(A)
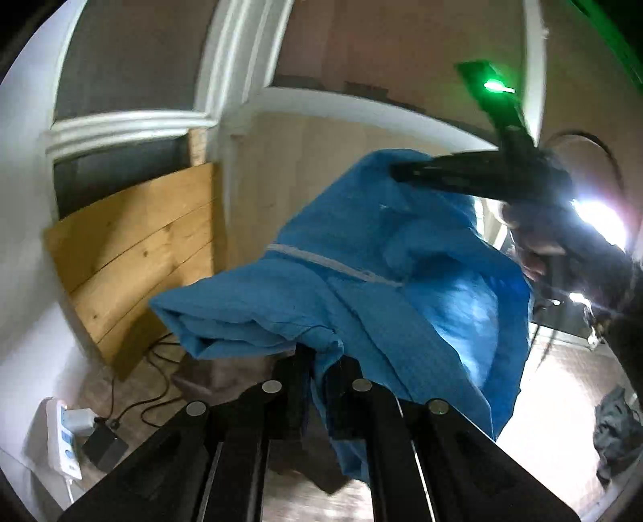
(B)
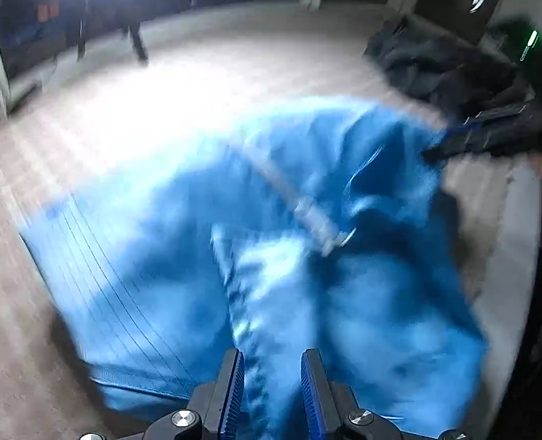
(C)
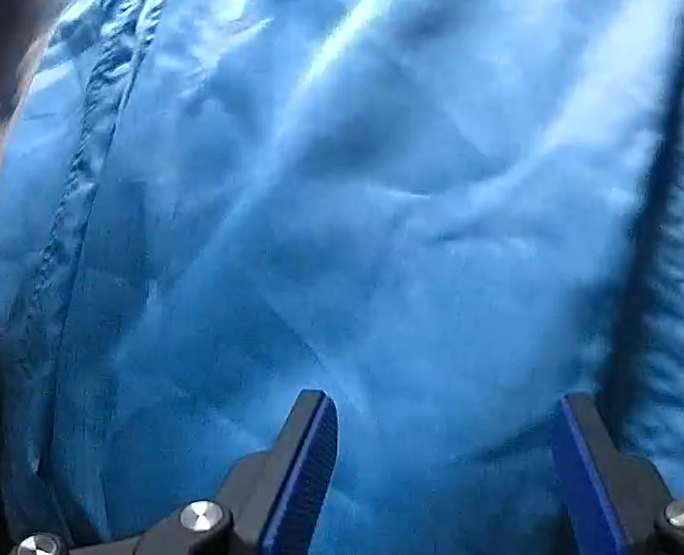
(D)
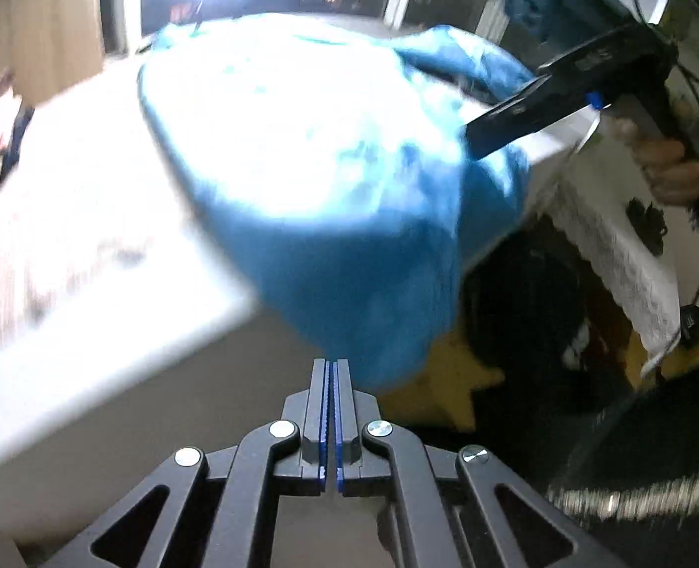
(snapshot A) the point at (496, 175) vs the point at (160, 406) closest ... point at (496, 175)
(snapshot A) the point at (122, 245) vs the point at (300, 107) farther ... point at (300, 107)
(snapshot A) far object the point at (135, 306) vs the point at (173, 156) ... point at (173, 156)
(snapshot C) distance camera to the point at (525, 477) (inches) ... 5
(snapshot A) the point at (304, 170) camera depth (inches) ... 17
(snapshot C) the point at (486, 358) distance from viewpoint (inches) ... 6
